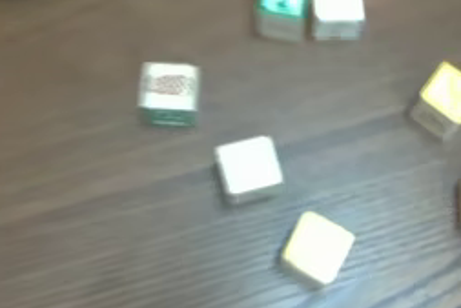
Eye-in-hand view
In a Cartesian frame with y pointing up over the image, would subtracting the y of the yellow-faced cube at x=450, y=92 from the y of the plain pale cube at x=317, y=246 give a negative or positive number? negative
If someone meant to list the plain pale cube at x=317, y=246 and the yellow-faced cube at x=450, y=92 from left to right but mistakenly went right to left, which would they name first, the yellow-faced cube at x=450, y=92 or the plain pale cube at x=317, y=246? the yellow-faced cube
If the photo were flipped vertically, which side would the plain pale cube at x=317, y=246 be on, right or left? right
